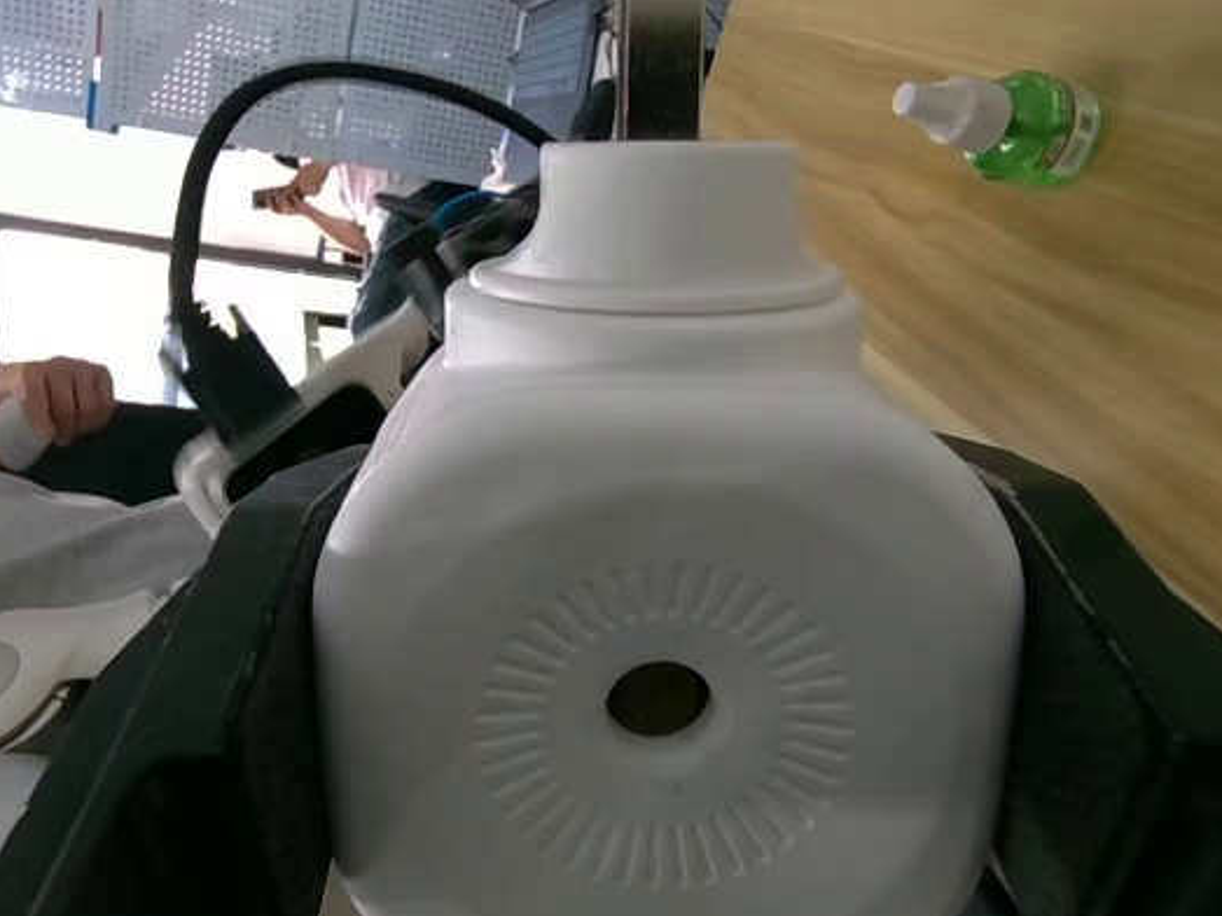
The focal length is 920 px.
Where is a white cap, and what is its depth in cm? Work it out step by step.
Location: (963, 113)
Opposite edges: (898, 114), (1010, 114)
Size in pixels = 1010 − 898 = 112 px
True size ≈ 4.2 cm
Depth = focal length × true size / size in pixels = 920 × 4.2 / 112 = 34.5 cm
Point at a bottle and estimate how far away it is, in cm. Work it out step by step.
Location: (1026, 127)
Opposite edges: (893, 101), (1094, 141)
Size in pixels = √((1094 − 893)² + (141 − 101)²) = 205 px
True size ≈ 8.0 cm
Depth = focal length × true size / size in pixels = 920 × 8.0 / 205 = 35.9 cm
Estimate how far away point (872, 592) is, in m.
0.068
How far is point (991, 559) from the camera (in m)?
0.068
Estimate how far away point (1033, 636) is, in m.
0.070
